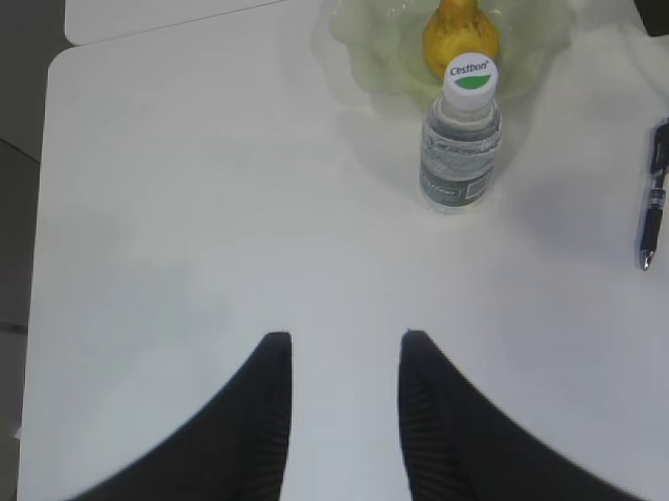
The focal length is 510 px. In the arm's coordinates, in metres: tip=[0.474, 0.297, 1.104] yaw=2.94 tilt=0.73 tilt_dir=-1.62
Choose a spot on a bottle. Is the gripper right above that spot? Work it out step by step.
Bottle: at (463, 122)
Going straight down, the gripper lands at: (392, 408)
Offset right in the image ≈ 0.057 m
Offset up in the image ≈ 0.174 m
Image right, in the arm's axes = (cos(yaw), sin(yaw)) = (cos(2.94), sin(2.94)) = (-0.980, 0.200)
Image up, in the arm's axes = (-sin(yaw), cos(yaw)) = (-0.200, -0.980)
Move = offset right · image right + offset up · image up = 0.057 · (-0.980, 0.200) + 0.174 · (-0.200, -0.980) = (-0.091, -0.159) m
Target = tip + move = (0.474, 0.297) + (-0.091, -0.159) = (0.383, 0.138) m
Length of the move = √((-0.091)² + (-0.159)²) = 0.183 m
Lined up (within 0.02 m)? 0.183 ≥ 0.02, so no
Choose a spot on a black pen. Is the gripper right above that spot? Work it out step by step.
Black pen: at (661, 157)
Going straight down, the gripper lands at: (392, 408)
Offset right in the image ≈ 0.237 m
Offset up in the image ≈ 0.207 m
Image right, in the arm's axes = (cos(yaw), sin(yaw)) = (cos(2.94), sin(2.94)) = (-0.980, 0.200)
Image up, in the arm's axes = (-sin(yaw), cos(yaw)) = (-0.200, -0.980)
Move = offset right · image right + offset up · image up = 0.237 · (-0.980, 0.200) + 0.207 · (-0.200, -0.980) = (-0.274, -0.155) m
Target = tip + move = (0.474, 0.297) + (-0.274, -0.155) = (0.200, 0.142) m
Length of the move = √((-0.274)² + (-0.155)²) = 0.315 m
Lined up (within 0.02 m)? 0.315 ≥ 0.02, so no
